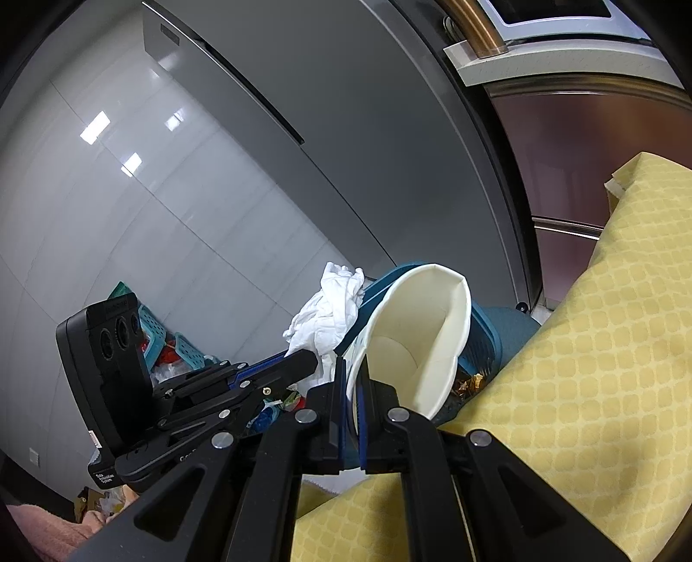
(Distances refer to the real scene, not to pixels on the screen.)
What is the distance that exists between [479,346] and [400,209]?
53.7cm

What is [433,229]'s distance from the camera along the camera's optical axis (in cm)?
67.4

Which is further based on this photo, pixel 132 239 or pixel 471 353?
pixel 132 239

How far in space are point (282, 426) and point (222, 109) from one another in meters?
1.126

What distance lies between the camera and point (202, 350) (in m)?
1.162

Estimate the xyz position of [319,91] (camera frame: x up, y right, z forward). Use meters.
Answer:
(0.464, -0.062, 0.459)

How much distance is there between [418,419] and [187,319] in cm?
127.5

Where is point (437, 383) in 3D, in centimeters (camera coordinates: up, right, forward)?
(-4.1, 4.3, 11.9)

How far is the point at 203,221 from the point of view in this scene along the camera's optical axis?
1009mm

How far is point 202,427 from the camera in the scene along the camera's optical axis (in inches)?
4.30

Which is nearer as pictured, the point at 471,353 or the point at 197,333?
the point at 471,353

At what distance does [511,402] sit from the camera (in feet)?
0.351

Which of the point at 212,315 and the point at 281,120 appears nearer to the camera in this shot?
the point at 281,120

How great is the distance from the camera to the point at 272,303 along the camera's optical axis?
1291mm

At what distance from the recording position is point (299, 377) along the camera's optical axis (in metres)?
0.165

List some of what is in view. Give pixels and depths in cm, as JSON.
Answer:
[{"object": "paper cup", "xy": [415, 342], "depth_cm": 14.3}]

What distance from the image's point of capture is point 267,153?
35.19 inches

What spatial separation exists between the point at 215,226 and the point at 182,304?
0.389m
